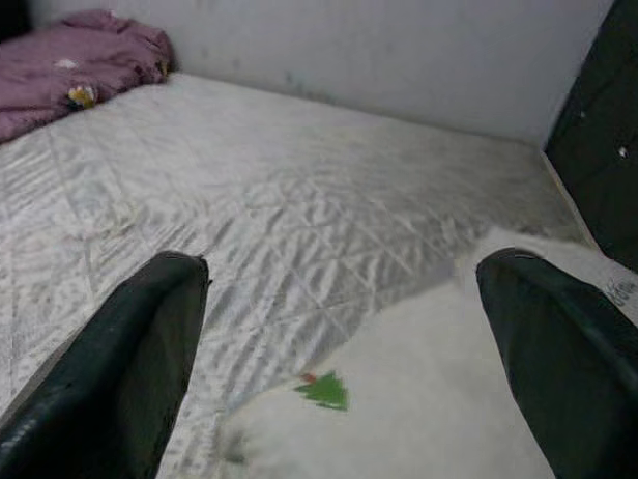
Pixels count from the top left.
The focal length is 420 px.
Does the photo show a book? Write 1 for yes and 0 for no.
0
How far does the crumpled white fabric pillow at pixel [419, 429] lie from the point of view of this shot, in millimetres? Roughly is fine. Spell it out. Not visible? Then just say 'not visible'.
Three hundred sixteen millimetres
